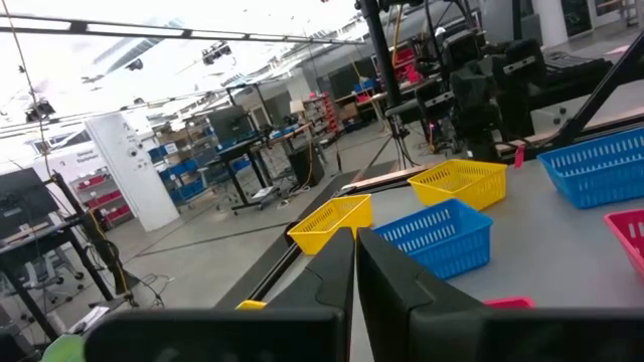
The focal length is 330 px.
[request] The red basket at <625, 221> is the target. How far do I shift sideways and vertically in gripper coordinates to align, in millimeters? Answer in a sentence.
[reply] To center the red basket at <625, 221> on the tool axis, the gripper moves 291 millimeters right and 90 millimeters down.
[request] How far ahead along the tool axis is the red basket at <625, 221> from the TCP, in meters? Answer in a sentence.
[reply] Measured along the approach axis, the fingertips are short of the red basket at <625, 221> by 0.197 meters.
